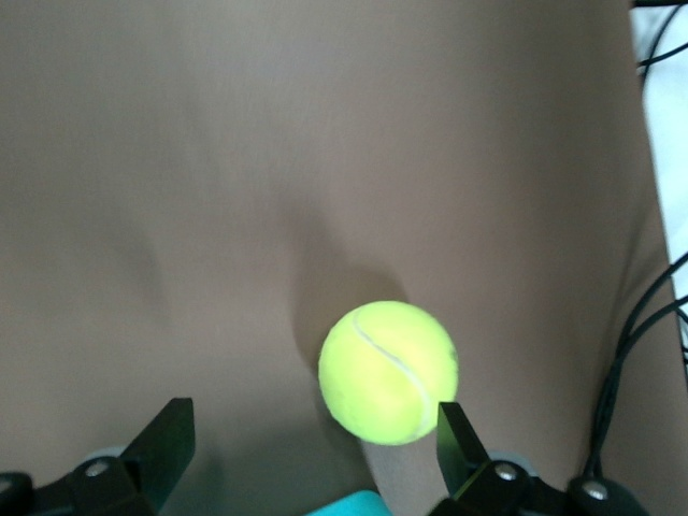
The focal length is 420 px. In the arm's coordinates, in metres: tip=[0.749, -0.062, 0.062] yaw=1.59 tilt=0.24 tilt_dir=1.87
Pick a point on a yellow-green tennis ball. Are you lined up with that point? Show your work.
Yellow-green tennis ball: pixel (388, 366)
Going straight down, the gripper lands at: (300, 366)
Error right in the picture: about 0.031 m
Error up in the picture: about 0.013 m
Picture right, in the arm's axes = (cos(yaw), sin(yaw)) = (cos(1.59), sin(1.59)) = (-0.019, 1.000)
Picture up, in the arm's axes = (-sin(yaw), cos(yaw)) = (-1.000, -0.019)
Move = error right * picture right + error up * picture up = 0.031 * (-0.019, 1.000) + 0.013 * (-1.000, -0.019) = (-0.014, 0.031) m
Target = tip + move = (0.749, -0.062) + (-0.014, 0.031) = (0.735, -0.031) m
Distance to move = sqrt((-0.014)^2 + 0.031^2) = 0.034 m
Lined up (within 0.02 m)? 0.034 >= 0.02, so no
